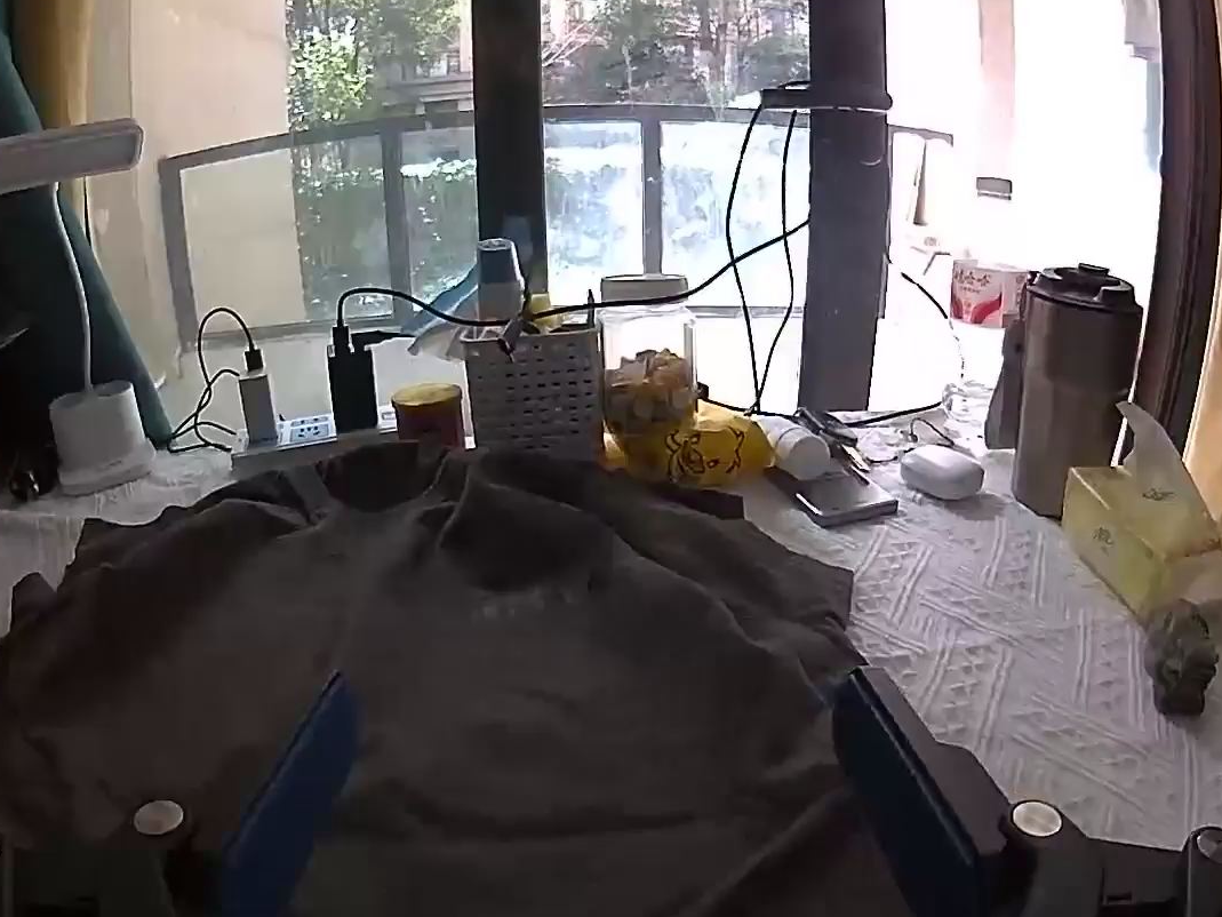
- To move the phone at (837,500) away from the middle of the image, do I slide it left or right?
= right
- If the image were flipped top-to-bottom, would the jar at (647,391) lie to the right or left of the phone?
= left
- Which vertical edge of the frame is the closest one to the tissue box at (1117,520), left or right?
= right
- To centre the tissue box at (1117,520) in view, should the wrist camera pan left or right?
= right
